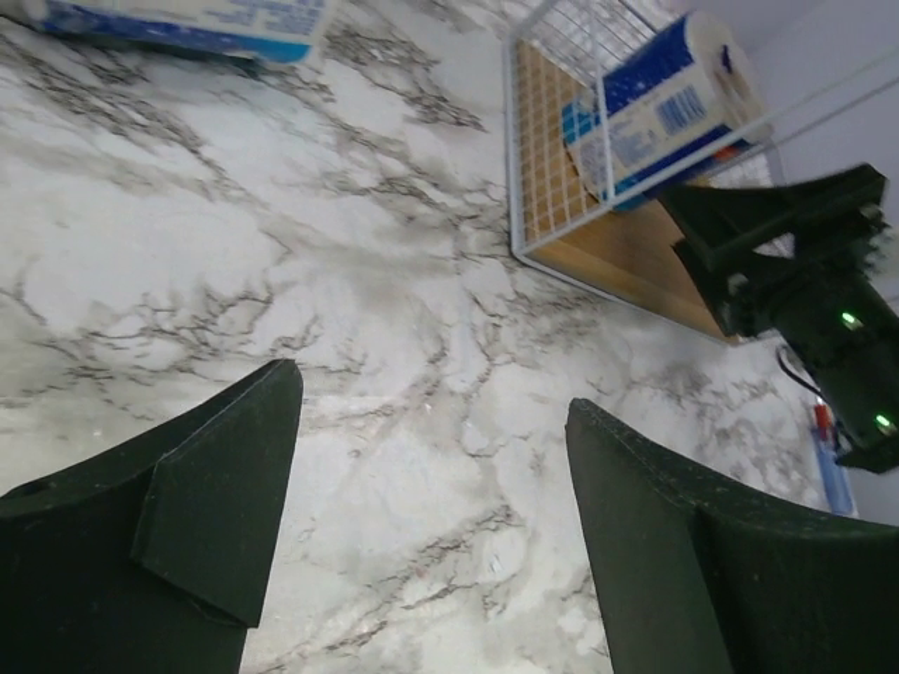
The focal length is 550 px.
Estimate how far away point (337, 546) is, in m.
0.250
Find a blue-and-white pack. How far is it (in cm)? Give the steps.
Pixel: (276, 31)
Endpoints: (47, 31), (323, 31)
Size in pixels = 323 - 47 = 276 px
Physical size ≈ 11.4 cm
Depth = focal length · physical size / size in pixels = 550 · 11.4 / 276 = 22.7 cm
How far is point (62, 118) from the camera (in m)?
0.224
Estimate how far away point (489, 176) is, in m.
0.384
